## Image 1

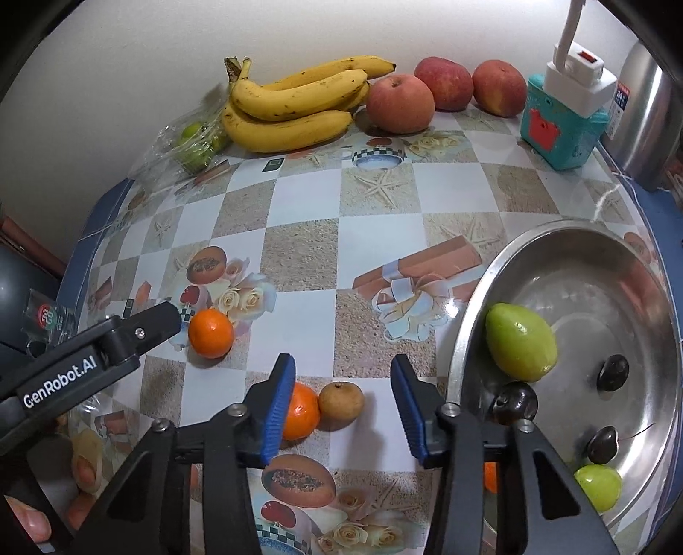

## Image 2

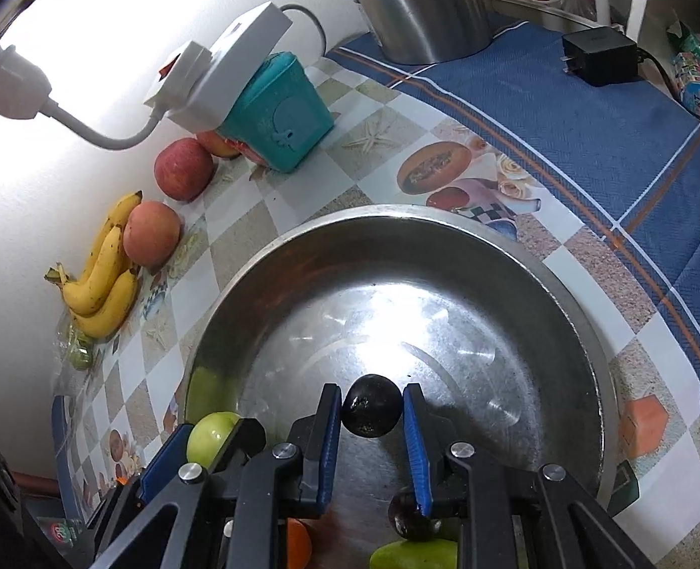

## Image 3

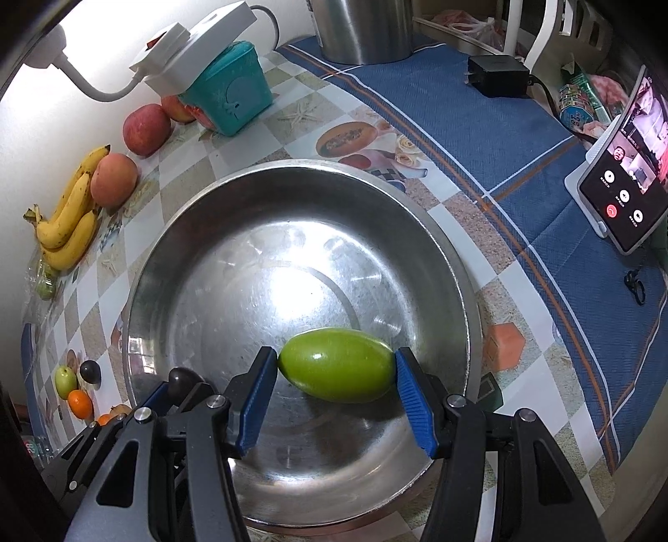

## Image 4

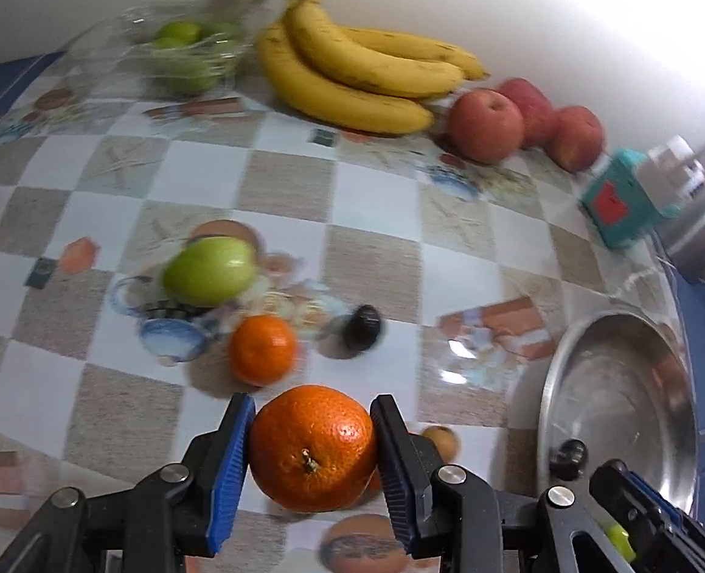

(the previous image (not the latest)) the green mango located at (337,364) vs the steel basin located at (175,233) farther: steel basin
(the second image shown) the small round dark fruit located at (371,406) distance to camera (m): 0.108
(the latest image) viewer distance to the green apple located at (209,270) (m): 0.190
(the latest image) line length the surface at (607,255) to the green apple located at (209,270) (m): 0.379
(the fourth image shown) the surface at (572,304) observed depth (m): 0.281
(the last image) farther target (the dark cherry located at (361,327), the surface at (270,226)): surface at (270,226)
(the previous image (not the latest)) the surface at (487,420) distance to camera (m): 0.066
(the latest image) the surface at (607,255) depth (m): 0.331
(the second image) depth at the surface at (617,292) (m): 0.112
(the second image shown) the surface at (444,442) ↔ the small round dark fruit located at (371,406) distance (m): 0.036
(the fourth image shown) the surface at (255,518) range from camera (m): 0.164
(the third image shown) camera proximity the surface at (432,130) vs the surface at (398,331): surface at (398,331)
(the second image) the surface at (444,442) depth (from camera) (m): 0.078
